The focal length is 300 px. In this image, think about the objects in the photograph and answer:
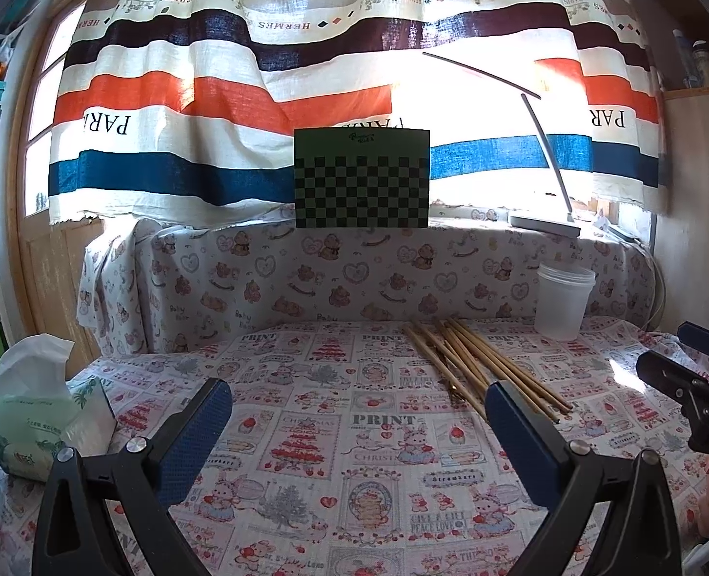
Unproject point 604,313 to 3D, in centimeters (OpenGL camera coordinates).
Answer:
(49.5, -4.7, -44.0)

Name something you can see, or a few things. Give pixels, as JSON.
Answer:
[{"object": "tissue pack", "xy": [41, 426]}]

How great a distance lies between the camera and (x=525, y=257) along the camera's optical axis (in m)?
0.42

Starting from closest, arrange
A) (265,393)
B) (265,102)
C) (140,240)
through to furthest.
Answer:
(265,393) < (265,102) < (140,240)

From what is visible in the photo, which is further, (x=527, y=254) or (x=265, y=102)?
(x=527, y=254)

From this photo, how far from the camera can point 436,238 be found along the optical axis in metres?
0.41

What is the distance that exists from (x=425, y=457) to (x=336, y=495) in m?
0.07

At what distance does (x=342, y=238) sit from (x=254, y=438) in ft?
0.92

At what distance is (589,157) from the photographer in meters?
0.35

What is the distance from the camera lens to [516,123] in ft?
1.41

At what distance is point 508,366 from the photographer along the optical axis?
30.8 centimetres

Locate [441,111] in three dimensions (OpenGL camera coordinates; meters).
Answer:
(0.157, 0.323, -0.462)

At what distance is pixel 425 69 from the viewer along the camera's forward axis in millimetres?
438

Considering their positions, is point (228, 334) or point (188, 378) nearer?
point (188, 378)

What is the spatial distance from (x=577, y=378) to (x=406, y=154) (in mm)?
348

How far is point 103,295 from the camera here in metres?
0.41

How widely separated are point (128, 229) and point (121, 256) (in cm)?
4.6

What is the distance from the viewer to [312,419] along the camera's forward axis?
0.24m
